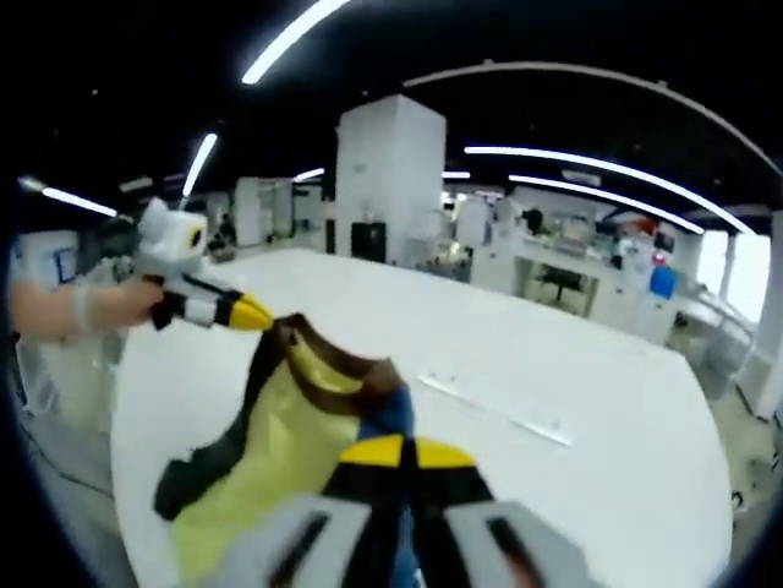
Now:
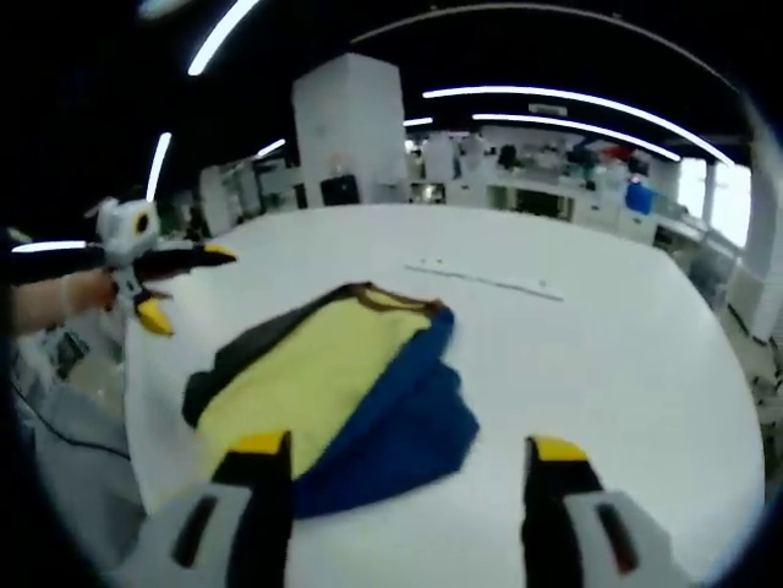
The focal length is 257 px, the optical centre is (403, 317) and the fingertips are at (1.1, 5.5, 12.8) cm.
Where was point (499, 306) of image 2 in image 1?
[503, 455]
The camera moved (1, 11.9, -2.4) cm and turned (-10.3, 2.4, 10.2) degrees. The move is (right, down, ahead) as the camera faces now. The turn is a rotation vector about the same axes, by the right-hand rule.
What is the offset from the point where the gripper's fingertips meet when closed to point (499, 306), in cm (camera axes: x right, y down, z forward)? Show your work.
Match in image 1: (503, 455)
Lens distortion: too large to triangulate
Depth by eye ≈ 35.1 cm
Right of the camera ≈ 13.8 cm
Down from the camera ≈ -1.6 cm
Offset = (right, down, depth) - fingertips = (13.8, -1.6, 35.1) - (1.1, 5.5, 12.8) = (12.7, -7.1, 22.3) cm
Between the fingers? no
